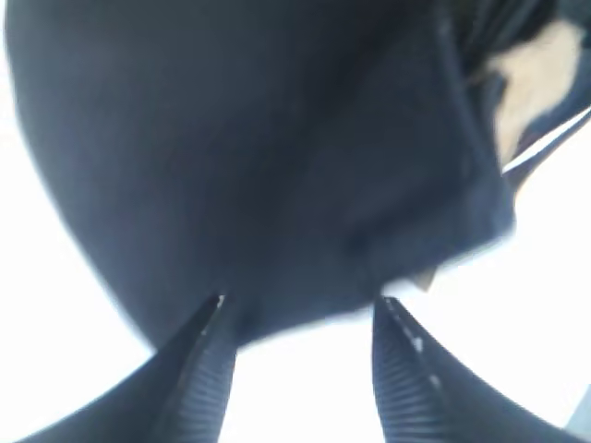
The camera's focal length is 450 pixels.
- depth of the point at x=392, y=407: 98 mm
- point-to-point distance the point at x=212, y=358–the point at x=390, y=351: 38 mm
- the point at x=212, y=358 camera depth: 92 mm
